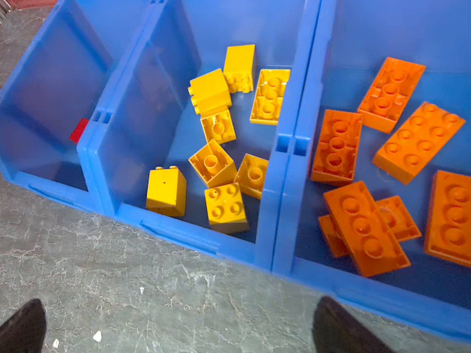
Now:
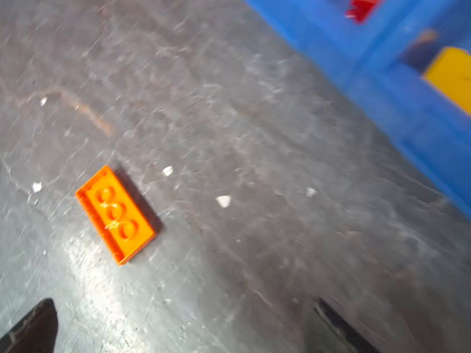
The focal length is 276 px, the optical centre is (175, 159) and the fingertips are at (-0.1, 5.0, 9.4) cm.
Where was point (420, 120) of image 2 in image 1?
[145, 227]
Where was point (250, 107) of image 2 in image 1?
[88, 259]
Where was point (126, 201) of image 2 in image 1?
out of view
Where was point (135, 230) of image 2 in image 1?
out of view
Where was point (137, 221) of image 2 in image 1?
out of view
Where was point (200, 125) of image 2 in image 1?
[64, 293]
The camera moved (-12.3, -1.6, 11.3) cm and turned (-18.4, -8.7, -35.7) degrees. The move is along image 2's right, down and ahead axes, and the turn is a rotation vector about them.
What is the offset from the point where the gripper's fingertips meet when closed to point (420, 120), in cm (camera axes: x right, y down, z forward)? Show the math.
In image 1: (145, 227)
Lens distortion: small
Corrected for the turn = (145, 227) rotated by (18.4, 8.7, 35.7) degrees = (178, 125)
Shift in x = 178 − 420 = -242 px
Pixels from centre = 178 − 175 = 3 px
Depth = (focal length × move right − pixels from centre × move ahead) / shift = (276 × (-12.3) − 3 × 11.3) / (-242) = (-3394.8 − 33.9) / (-242) = -3428.7 / (-242) = 14.2 cm
Right of the camera = (x − centre x) × depth / focal length = (420 − 175) × 14.2 / 276 = 12.6 cm
Down from the camera = (y − centre y) × depth / focal length = (120 − 159) × 14.2 / 276 = -2.0 cm
From the fingertips = (right, down, depth) − fingertips = (12.6, -2.0, 14.2) − (-0.1, 5.0, 9.4) = (12.7, -7.0, 4.8) cm
If I closed now, would that point be between the fingertips? no
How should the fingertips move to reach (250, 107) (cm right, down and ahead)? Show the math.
In image 1: (88, 259)
Lens distortion: small
Corrected for the turn = (88, 259) rotated by (18.4, 8.7, 35.7) degrees = (119, 118)
Shift in x = 119 − 250 = -131 px
Pixels from centre = 119 − 175 = -56 px
Depth = (focal length × move right − pixels from centre × move ahead) / shift = (276 × (-12.3) − (-56) × 11.3) / (-131) = (-3394.8 − (-632.8)) / (-131) = -2762 / (-131) = 21.1 cm
Right of the camera ≈ 5.7 cm
Down from the camera ≈ -3.7 cm
From the fingertips = (right, down, depth) − fingertips = (5.7, -3.7, 21.1) − (-0.1, 5.0, 9.4) = (5.8, -8.7, 11.7) cm
If I closed now, would that point be between the fingertips? no
